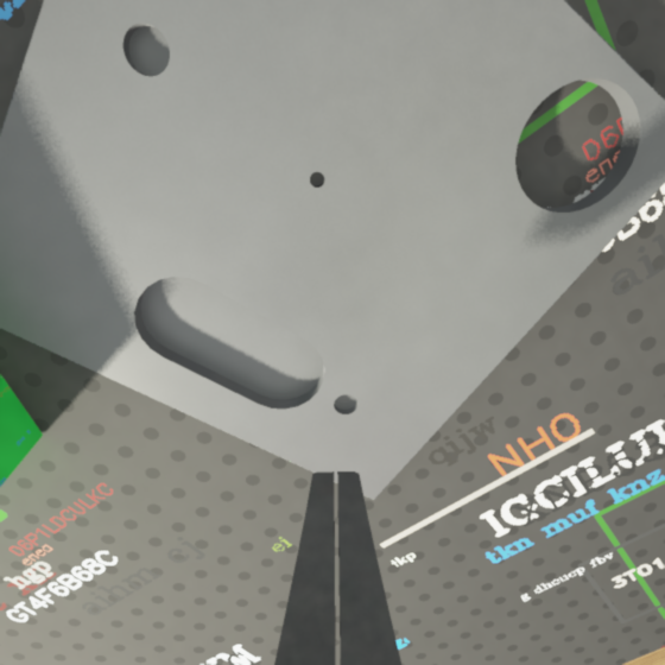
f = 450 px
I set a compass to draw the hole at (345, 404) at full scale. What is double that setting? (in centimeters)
1 cm
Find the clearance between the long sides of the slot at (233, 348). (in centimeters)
3 cm
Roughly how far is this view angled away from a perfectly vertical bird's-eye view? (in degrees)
26°
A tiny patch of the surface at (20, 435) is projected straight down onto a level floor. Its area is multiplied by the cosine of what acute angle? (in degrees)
90°
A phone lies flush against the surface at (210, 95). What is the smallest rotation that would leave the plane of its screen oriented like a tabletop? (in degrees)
0°
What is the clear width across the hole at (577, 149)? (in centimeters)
4 cm
